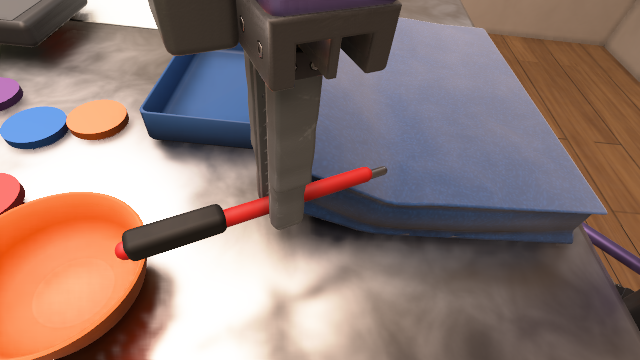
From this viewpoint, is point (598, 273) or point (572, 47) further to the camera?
point (572, 47)

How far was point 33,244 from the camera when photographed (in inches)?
9.49

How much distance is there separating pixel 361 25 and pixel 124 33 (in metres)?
0.50

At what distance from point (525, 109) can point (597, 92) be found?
2245 mm

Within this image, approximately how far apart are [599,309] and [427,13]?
51.7 cm

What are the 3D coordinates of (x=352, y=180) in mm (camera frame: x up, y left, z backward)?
(0, -20, -214)

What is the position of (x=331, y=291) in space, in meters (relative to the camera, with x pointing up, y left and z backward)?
(-0.082, -0.008, -0.257)

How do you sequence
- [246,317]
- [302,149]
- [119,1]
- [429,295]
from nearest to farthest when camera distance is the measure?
[302,149] < [246,317] < [429,295] < [119,1]

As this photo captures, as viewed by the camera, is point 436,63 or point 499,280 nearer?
point 499,280

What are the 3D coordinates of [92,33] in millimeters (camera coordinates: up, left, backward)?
(196, 305, -468)

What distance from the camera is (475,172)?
0.29 metres

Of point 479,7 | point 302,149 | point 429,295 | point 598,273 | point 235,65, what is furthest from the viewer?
point 479,7

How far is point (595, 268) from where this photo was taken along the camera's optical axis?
11.41 inches

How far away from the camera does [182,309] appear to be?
0.785ft

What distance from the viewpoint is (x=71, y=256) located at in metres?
0.25

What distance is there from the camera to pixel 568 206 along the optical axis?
0.27 meters

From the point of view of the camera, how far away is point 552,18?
2.35 metres

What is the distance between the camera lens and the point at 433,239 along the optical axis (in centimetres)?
29.5

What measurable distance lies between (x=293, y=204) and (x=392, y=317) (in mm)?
126

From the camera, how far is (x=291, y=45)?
0.286 feet

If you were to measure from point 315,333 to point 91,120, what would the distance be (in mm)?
296

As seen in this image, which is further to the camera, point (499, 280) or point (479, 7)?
point (479, 7)

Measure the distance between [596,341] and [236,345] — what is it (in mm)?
253
